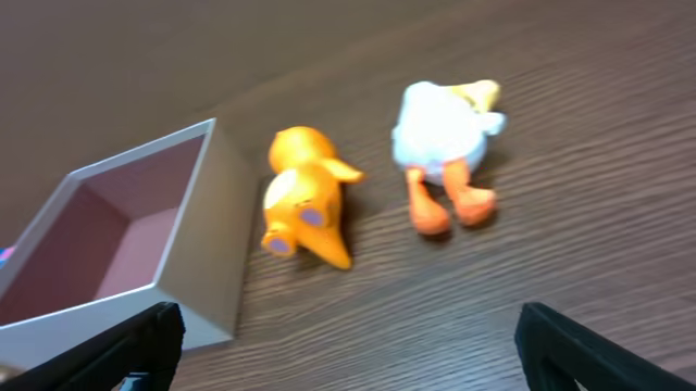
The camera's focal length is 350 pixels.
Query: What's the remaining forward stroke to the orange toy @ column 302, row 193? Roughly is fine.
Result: ~17 cm
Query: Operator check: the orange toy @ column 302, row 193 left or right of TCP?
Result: Left
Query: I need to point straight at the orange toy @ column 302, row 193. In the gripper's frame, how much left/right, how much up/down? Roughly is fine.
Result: Left: 3 cm and down: 4 cm
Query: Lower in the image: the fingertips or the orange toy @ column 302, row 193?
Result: The fingertips
